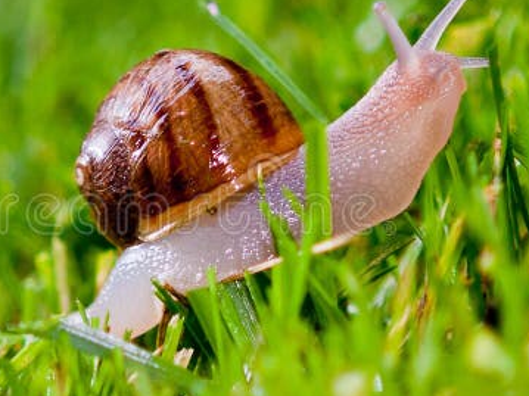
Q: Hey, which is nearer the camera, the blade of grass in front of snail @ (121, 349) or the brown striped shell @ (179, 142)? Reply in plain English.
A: Checking the blade of grass in front of snail @ (121, 349) against the brown striped shell @ (179, 142), the one with less depth is the blade of grass in front of snail.
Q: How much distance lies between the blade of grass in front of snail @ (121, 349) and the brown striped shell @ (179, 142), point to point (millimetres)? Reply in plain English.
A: The blade of grass in front of snail @ (121, 349) and the brown striped shell @ (179, 142) are 36 millimetres apart.
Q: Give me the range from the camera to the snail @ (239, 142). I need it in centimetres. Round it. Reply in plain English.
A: The snail @ (239, 142) appears at a camera distance of 19 centimetres.
